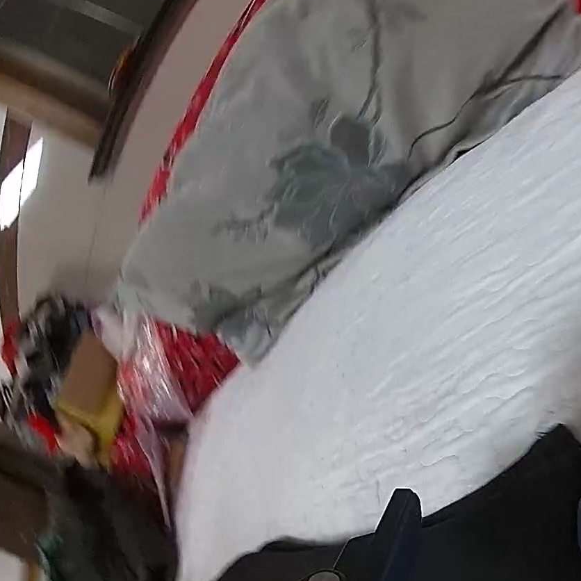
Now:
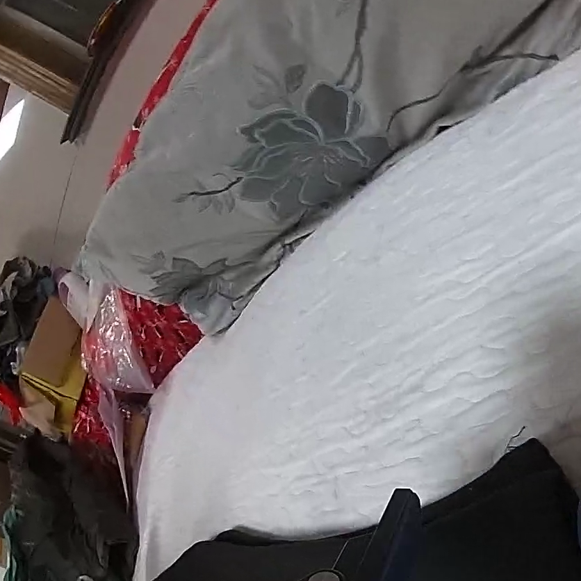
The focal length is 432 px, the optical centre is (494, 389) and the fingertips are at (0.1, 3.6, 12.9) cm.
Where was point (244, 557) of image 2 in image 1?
[289, 563]
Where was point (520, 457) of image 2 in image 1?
[546, 444]
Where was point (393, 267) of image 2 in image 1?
[422, 284]
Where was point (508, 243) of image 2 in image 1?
[529, 253]
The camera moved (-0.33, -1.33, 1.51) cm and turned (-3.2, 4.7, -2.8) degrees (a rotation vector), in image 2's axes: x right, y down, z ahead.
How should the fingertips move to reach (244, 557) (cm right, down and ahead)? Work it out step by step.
Match in image 1: (289, 563)
Lens distortion: too large to triangulate
Depth ≈ 24.9 cm
Right of the camera ≈ -17.5 cm
Down from the camera ≈ 11.8 cm
From the fingertips = (right, down, depth) - fingertips = (-17.5, 11.8, 24.9) - (0.1, 3.6, 12.9) = (-17.6, 8.2, 12.0) cm
Between the fingers? no
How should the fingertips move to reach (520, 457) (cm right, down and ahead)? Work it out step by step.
Match in image 1: (546, 444)
Lens distortion: small
Corrected for the turn = (546, 444) rotated by (3.2, -4.7, 2.8) degrees = (508, 421)
Disparity in y = 421 - 457 = -36 px
Pixels from centre = 421 - 389 = 32 px
Depth = (focal length · move down - pixels from centre · move ahead) / disparity = (432 · (-1.33) - 32 · 1.51) / (-36) = (-574.56 - 48.32) / (-36) = -622.88 / (-36) = 17.3 cm
Right of the camera = (x - centre x) · depth / focal length = (520 - 494) · 17.3 / 432 = 1.0 cm
Down from the camera = (y - centre y) · depth / focal length = (457 - 389) · 17.3 / 432 = 2.7 cm
From the fingertips = (right, down, depth) - fingertips = (1.0, 2.7, 17.3) - (0.1, 3.6, 12.9) = (0.9, -0.9, 4.4) cm
Between the fingers? no
